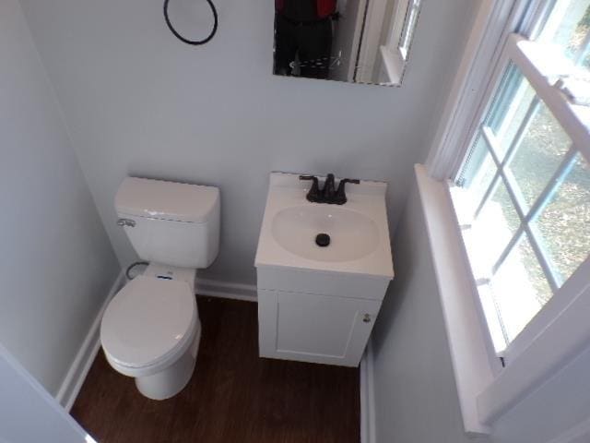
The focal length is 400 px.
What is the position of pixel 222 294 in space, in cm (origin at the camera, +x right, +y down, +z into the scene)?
(-39, 40, 214)

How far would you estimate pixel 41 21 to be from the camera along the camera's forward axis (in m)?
1.24

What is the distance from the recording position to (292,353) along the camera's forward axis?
67.8 inches

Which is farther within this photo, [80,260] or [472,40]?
[80,260]

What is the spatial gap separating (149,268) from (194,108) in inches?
30.7

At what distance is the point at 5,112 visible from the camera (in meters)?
1.22

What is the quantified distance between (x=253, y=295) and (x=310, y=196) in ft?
2.71

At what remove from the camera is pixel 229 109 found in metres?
1.40

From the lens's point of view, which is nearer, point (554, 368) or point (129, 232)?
point (554, 368)

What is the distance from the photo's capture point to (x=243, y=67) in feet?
4.24

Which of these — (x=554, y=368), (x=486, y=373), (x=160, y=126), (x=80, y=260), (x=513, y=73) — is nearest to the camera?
(x=554, y=368)

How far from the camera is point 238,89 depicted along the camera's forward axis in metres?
1.35

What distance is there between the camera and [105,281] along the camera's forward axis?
198cm

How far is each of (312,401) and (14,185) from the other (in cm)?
144

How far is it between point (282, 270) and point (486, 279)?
24.1 inches

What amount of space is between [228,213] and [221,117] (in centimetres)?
47

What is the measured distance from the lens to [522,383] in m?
0.66

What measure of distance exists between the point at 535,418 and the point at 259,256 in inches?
33.7

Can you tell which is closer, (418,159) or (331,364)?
(418,159)

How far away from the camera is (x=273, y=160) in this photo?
5.05 feet

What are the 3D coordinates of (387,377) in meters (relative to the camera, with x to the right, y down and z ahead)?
(0.36, 0.61, 1.54)

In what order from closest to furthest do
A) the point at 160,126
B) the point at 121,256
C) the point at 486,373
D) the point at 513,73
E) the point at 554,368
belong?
the point at 554,368
the point at 486,373
the point at 513,73
the point at 160,126
the point at 121,256

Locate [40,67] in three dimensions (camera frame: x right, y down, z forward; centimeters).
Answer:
(-86, -52, 133)
